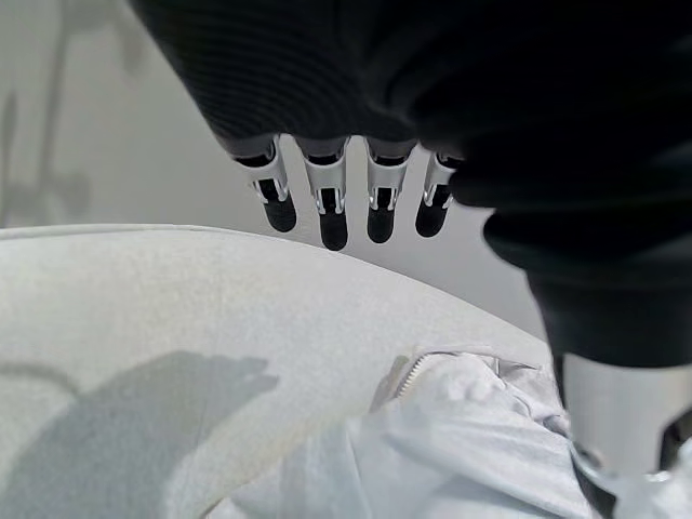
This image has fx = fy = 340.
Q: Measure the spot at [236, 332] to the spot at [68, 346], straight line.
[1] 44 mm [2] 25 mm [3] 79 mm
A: [3] 79 mm
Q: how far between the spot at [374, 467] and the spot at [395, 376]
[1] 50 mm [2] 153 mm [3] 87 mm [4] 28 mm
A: [3] 87 mm
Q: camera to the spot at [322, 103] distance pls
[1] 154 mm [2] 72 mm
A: [2] 72 mm
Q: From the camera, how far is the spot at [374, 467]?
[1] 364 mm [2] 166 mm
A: [2] 166 mm
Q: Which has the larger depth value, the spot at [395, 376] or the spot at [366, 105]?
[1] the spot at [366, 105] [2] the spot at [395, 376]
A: [2] the spot at [395, 376]
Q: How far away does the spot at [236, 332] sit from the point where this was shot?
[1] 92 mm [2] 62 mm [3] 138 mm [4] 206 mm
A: [4] 206 mm
